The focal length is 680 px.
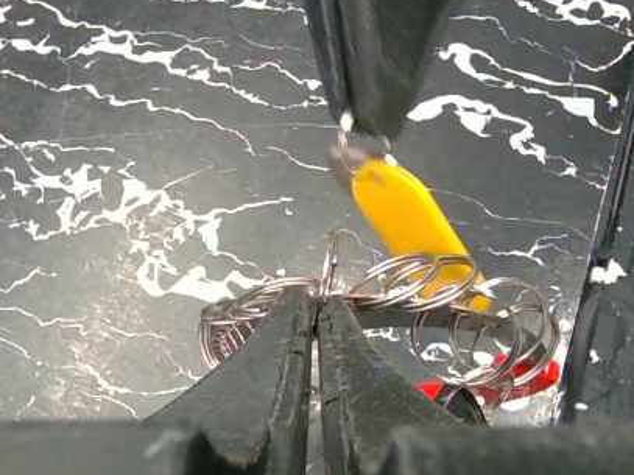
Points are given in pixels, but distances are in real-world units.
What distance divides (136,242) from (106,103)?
99mm

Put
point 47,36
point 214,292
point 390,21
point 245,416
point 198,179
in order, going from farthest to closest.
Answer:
point 47,36 > point 198,179 > point 214,292 > point 390,21 > point 245,416

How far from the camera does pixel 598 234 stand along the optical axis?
1.145 feet

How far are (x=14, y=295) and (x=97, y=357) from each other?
6.0 cm

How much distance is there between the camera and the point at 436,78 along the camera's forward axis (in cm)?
39.9

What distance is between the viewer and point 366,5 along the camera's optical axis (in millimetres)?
129

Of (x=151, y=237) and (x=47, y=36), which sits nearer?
(x=151, y=237)

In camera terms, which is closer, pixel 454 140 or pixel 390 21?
pixel 390 21

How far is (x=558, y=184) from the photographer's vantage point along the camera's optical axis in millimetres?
361

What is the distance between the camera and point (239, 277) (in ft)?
1.141

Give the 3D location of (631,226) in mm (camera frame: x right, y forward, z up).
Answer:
(165, 350, 6)

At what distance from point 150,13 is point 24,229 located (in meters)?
0.166

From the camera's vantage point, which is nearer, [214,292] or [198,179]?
[214,292]

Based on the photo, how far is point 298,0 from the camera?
1.424ft

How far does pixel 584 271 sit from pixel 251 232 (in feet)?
0.565

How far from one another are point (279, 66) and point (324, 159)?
74mm

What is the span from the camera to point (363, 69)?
0.449 feet

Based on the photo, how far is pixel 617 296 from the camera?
0.333 metres

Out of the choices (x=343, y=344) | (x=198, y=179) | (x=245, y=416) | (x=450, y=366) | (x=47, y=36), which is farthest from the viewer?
(x=47, y=36)

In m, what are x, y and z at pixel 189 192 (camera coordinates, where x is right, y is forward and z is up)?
(-0.070, 0.373, 0.025)

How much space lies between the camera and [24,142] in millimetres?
396

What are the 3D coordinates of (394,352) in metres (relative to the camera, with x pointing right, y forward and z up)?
(0.037, 0.324, -0.055)

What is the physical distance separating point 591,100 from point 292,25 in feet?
0.614
